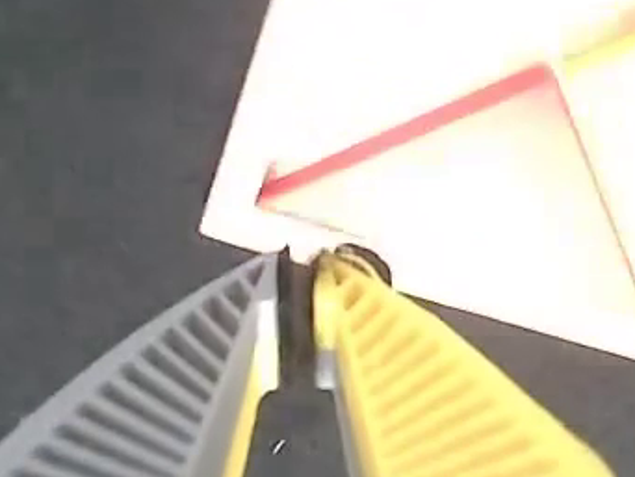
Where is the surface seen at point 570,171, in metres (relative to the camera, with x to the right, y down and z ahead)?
(0.053, -0.014, 0.175)

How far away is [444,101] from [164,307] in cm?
8.3

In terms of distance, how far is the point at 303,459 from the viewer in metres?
0.227

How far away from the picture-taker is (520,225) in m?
0.182

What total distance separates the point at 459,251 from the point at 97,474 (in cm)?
11.3

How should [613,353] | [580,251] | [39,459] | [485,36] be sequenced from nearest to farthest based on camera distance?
1. [39,459]
2. [485,36]
3. [580,251]
4. [613,353]

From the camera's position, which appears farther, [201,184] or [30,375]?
[30,375]

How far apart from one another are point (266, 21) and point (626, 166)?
0.263ft

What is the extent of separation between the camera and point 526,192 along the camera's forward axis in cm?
17.8

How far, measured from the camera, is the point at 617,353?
0.206 m

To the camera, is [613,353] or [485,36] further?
[613,353]

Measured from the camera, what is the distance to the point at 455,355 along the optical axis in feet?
0.350

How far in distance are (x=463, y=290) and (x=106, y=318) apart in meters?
0.085

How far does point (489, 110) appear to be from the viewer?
17.0 centimetres

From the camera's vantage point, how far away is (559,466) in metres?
0.087

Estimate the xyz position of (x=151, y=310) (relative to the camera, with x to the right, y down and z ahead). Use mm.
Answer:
(-40, 17, 205)

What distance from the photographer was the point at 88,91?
17.6 centimetres

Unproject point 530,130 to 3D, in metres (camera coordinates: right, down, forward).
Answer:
(0.044, -0.022, 0.171)

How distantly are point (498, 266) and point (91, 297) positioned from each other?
0.095m

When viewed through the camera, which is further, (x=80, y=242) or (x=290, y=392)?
(x=290, y=392)

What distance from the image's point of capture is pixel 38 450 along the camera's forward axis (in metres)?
0.090

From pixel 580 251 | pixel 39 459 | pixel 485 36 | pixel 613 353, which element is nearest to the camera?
pixel 39 459

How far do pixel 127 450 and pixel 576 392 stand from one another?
14.8 centimetres
